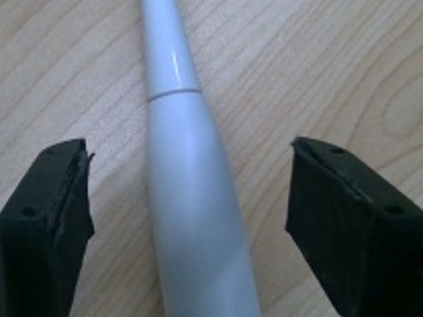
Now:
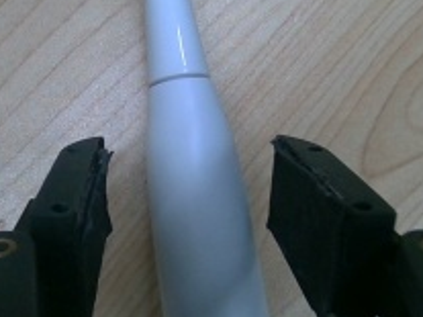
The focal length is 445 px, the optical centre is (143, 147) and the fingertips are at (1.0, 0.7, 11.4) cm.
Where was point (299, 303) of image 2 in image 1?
[290, 297]
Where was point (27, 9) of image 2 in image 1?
[39, 35]
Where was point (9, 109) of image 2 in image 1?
[23, 124]
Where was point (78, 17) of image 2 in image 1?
[85, 42]
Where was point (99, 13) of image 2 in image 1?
[103, 37]
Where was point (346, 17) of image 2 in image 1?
[325, 36]
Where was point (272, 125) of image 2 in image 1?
[260, 135]
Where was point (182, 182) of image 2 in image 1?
[179, 187]
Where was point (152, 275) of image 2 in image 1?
[154, 272]
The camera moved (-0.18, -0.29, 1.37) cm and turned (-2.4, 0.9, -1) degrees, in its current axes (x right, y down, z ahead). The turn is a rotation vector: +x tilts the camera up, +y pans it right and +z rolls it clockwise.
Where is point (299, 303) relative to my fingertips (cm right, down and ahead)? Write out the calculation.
Match in image 1: (290, 297)
Lens distortion: small
With the camera's turn undone = (290, 297) rotated by (2.4, -0.9, 1) degrees = (278, 278)
Parallax in y = 278 - 303 = -25 px
Pixels from centre = 278 - 147 = 131 px
Depth = (focal length * move down - pixels from centre * move ahead) / parallax = (445 * (-0.29) - 131 * 1.37) / (-25) = (-129.05 - 179.47) / (-25) = -308.52 / (-25) = 12.3 cm
Right of the camera = (x - centre x) * depth / focal length = (299 - 143) * 12.3 / 445 = 4.3 cm
Down from the camera = (y - centre y) * depth / focal length = (303 - 147) * 12.3 / 445 = 4.3 cm
From the fingertips = (right, down, depth) - fingertips = (4.3, 4.3, 12.3) - (1.0, 0.7, 11.4) = (3.3, 3.6, 0.9) cm
Between the fingers? no
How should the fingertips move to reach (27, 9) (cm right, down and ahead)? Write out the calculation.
Match in image 1: (39, 35)
Lens distortion: small
With the camera's turn undone = (39, 35) rotated by (2.4, -0.9, 1) degrees = (33, 13)
Parallax in x = 33 - 27 = 6 px, too small to triangulate
Depth ≈ 12.7 cm
Right of the camera = (x - centre x) * depth / focal length = (27 - 143) * 12.7 / 445 = -3.3 cm
Down from the camera = (y - centre y) * depth / focal length = (9 - 147) * 12.7 / 445 = -3.9 cm
From the fingertips = (right, down, depth) - fingertips = (-3.3, -3.9, 12.7) - (1.0, 0.7, 11.4) = (-4.3, -4.6, 1.3) cm
Between the fingers? no
